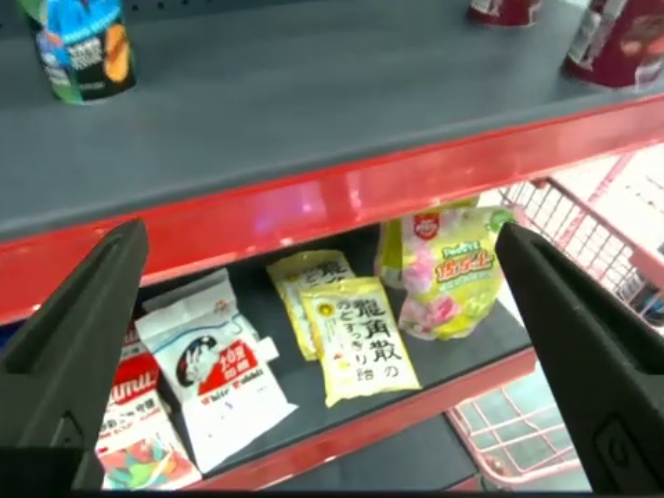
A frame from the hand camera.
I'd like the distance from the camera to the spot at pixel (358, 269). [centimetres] 76.0 centimetres from the camera.
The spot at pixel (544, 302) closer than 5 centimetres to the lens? no
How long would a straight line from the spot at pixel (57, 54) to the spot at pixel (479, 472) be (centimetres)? Looks like 102.1 centimetres.
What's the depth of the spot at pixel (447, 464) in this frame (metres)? 0.958 metres from the camera.
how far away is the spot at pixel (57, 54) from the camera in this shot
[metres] The depth is 0.290 metres.
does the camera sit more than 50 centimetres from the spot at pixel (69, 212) no
